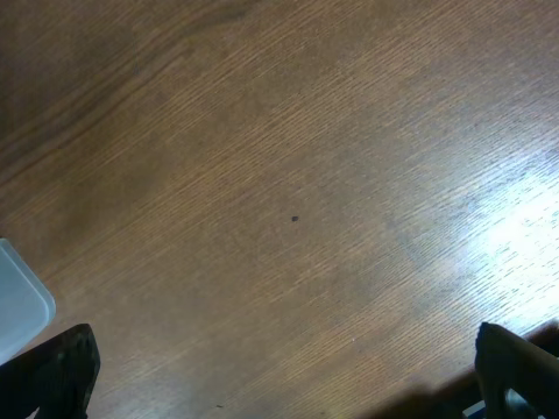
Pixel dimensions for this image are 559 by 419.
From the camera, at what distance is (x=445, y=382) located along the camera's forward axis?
29.3 cm

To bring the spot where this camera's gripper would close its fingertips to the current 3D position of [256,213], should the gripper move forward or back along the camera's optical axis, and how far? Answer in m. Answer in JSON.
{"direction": "forward", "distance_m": 0.182}

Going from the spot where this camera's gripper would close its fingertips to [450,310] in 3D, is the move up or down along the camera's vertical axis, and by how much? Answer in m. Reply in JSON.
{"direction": "down", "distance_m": 0.041}

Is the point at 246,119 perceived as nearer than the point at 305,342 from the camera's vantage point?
Yes

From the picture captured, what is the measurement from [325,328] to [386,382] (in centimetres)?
6.5

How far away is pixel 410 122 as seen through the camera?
0.868ft

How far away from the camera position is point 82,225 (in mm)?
283

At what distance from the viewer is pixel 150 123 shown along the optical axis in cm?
27.0

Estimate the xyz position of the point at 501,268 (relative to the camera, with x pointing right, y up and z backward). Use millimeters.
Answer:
(164, -43, -278)

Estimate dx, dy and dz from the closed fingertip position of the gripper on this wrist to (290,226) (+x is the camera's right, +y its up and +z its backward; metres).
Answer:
(0.009, 0.022, -0.183)

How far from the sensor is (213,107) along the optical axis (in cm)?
26.7

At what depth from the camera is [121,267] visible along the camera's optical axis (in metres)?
0.287

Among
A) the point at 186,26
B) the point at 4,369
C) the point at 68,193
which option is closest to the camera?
the point at 4,369

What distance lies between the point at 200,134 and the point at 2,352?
0.237 meters

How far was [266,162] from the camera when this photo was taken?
0.272m

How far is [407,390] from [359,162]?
0.598 ft

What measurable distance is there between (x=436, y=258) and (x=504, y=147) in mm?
92

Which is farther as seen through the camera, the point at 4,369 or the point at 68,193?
the point at 68,193

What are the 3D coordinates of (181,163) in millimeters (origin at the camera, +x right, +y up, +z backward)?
(-71, 33, -274)

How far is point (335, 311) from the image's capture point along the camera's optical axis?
0.287 m

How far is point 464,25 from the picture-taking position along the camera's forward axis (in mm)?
254

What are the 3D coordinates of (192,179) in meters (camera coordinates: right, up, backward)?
(-0.063, 0.022, -0.275)

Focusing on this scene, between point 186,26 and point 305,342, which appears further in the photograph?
point 305,342

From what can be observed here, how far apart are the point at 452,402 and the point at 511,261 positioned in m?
0.120

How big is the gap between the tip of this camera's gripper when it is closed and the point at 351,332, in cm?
21.0

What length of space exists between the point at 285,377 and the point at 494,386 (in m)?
0.235

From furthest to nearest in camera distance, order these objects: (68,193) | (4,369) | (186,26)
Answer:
(68,193) → (186,26) → (4,369)
